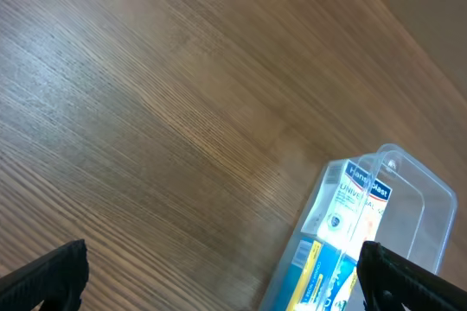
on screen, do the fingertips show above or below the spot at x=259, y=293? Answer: above
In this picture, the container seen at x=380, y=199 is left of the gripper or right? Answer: right
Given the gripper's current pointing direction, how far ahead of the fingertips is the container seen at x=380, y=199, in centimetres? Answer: 22.4 centimetres
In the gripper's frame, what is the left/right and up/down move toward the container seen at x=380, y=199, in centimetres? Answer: 19.8 centimetres right, then 13.4 centimetres down
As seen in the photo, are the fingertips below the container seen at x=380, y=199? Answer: yes
